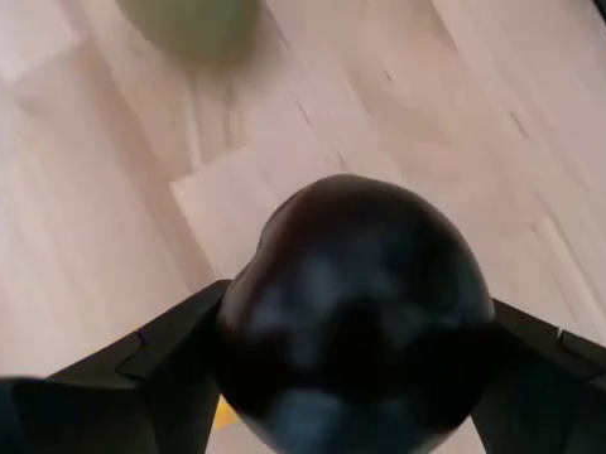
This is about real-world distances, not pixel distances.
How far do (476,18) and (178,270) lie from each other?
0.170 metres

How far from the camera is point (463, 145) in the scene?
17.5 cm

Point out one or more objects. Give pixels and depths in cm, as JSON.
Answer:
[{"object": "dark blackish ball", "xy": [359, 314], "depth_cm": 6.9}]

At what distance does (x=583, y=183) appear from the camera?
0.172 metres

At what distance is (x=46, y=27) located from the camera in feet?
0.619

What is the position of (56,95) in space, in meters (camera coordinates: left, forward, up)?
(0.115, 0.188, 0.061)

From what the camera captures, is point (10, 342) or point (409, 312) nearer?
point (409, 312)

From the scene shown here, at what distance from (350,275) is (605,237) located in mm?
156

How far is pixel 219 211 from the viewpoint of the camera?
182 millimetres

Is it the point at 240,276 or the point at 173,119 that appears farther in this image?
the point at 173,119

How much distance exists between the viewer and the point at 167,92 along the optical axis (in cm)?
18.4

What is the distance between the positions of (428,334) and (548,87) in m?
0.154

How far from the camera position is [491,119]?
17.5 centimetres

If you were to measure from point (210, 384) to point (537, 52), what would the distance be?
183 millimetres

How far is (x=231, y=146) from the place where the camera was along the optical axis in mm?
182

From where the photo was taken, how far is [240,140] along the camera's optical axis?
7.16 inches

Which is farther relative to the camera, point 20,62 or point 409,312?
point 20,62

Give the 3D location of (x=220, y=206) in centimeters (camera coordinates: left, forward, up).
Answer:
(3.7, 18.2, 0.9)
